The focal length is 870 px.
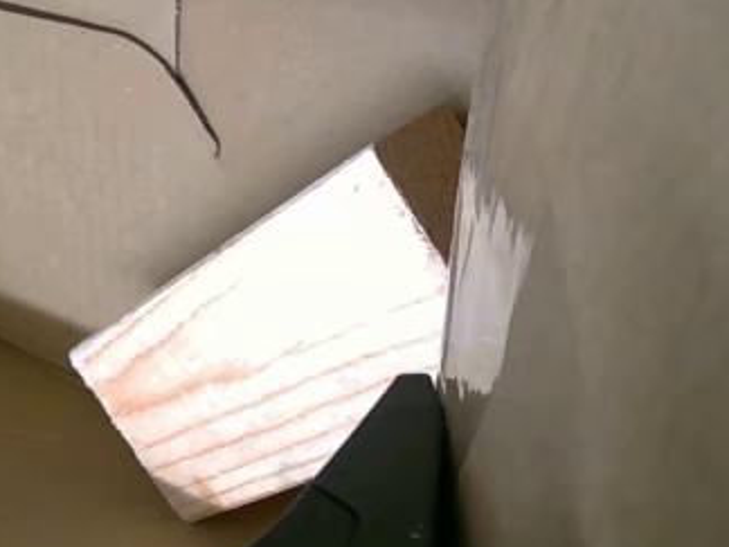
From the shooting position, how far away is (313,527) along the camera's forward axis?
6.7 cm

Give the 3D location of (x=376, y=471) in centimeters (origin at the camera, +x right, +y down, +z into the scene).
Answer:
(0.1, 1.7, 7.8)

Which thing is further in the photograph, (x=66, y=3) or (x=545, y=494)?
(x=66, y=3)

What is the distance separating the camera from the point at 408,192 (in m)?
0.17

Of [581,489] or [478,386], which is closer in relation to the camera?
[581,489]

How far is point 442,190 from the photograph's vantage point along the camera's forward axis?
0.598 ft

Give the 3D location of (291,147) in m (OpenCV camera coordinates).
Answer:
(-0.020, -0.033, 0.232)

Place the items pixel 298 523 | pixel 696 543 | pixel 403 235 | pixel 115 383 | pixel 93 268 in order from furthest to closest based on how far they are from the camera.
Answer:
pixel 93 268 → pixel 115 383 → pixel 403 235 → pixel 298 523 → pixel 696 543

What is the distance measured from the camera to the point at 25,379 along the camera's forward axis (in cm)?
30.3

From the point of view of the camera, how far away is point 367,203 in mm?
174

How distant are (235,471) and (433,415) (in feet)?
0.49

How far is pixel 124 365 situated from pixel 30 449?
0.06 meters

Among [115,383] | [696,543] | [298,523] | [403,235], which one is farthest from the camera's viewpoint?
[115,383]

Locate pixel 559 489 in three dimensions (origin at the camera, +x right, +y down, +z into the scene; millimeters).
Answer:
(14, 15, 62)

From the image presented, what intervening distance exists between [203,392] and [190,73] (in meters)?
0.09

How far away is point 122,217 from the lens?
0.27 meters

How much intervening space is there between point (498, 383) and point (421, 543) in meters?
0.02

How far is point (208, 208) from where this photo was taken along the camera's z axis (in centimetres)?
25.2

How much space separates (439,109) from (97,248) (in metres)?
0.13

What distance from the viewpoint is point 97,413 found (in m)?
0.29

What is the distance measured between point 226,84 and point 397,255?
8.8 cm

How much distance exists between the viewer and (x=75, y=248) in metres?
0.28

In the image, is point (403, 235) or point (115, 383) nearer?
point (403, 235)
